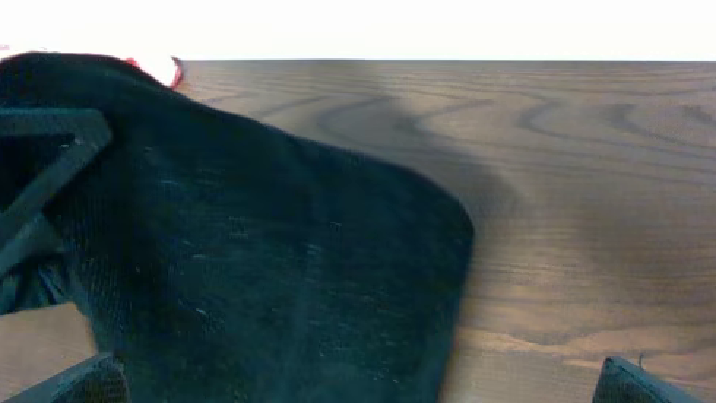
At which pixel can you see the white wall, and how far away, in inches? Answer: <484, 2>, 20 inches
